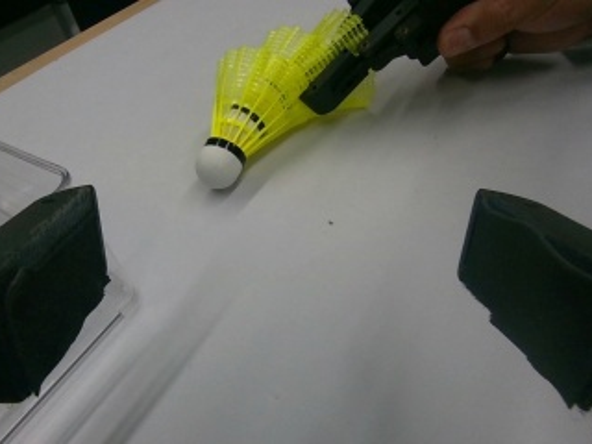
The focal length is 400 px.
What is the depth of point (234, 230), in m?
0.22
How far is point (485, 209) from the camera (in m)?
0.08
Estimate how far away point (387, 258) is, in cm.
19.4
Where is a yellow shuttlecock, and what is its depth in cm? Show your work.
Pixel: (269, 73)
Endpoints: (239, 48), (299, 123)
Apparent span = sqrt((299 - 239)^2 + (123 - 48)^2) = 96 px
Real span ≈ 6.1 cm
Depth = focal length * real span / apparent span = 400 * 6.1 / 96 = 25.4 cm
